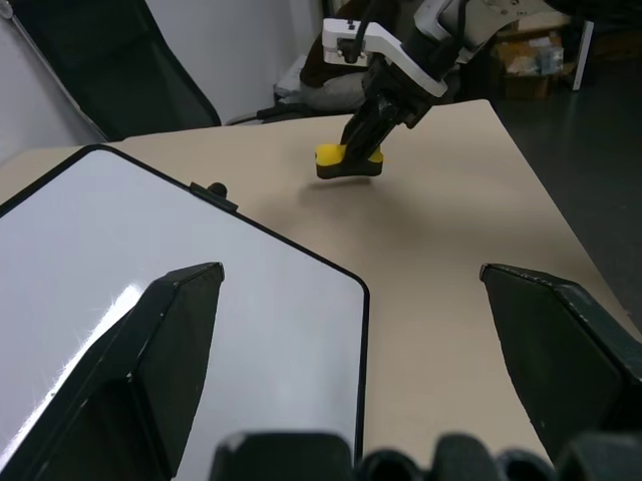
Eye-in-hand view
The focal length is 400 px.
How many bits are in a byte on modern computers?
Eight
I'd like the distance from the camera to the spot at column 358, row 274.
32.6 centimetres
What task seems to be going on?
Wiping a whiteboard
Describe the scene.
A wrist camera looks out between two dark gripper fingers at a pale tabletop with a black-framed whiteboard on the left. Across the table, another robot arm holds a yellow and black eraser just above the surface. A dark chair stands behind the table, and there is some clutter on the floor in the background.
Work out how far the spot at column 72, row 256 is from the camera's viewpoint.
20.0 centimetres
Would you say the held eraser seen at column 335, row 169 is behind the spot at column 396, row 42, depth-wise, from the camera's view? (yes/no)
yes
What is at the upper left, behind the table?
A dark mesh-backed chair
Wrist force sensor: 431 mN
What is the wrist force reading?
The wrist force sensor reads 431 mN.
